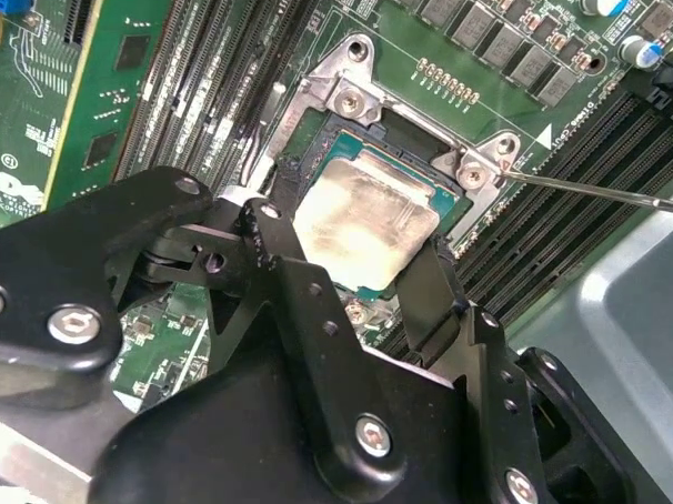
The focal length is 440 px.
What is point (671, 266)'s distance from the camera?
0.488ft

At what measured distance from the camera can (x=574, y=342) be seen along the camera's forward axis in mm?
165

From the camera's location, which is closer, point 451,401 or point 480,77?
point 451,401

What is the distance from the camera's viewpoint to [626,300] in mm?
157

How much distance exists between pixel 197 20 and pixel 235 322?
83mm

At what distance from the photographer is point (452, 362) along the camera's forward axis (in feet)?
0.346

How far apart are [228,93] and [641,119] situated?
126 mm

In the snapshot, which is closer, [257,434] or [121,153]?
[257,434]

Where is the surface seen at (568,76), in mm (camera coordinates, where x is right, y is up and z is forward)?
(67, 51, 127)

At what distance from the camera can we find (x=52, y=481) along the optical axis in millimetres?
54

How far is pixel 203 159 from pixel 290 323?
0.277ft

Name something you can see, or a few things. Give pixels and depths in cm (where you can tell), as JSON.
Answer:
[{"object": "cpu", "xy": [364, 219], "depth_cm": 14.2}, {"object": "thin wire locking lever", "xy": [598, 190]}]

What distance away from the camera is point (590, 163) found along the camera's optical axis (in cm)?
14.4

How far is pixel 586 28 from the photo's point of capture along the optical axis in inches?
4.78

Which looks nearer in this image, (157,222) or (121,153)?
(157,222)

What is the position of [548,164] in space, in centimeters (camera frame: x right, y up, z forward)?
(6.9, 2.9, 14.5)

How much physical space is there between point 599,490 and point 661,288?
91 mm

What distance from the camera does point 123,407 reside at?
6.2 cm
